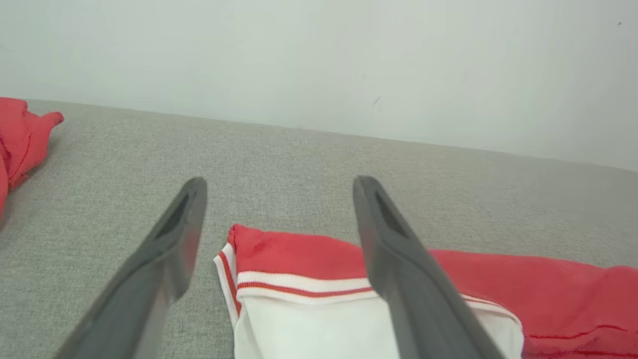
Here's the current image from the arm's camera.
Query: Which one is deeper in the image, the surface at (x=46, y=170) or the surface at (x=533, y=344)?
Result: surface at (x=46, y=170)
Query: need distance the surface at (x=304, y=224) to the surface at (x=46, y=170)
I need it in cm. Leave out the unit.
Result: 21.2
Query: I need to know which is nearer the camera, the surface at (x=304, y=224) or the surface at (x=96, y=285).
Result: surface at (x=96, y=285)
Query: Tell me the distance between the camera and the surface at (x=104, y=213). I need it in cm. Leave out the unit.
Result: 24.5
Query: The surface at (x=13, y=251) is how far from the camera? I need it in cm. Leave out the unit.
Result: 20.3
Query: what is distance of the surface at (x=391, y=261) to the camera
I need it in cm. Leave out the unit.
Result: 8.7
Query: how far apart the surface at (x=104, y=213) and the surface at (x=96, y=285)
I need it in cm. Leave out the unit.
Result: 6.3
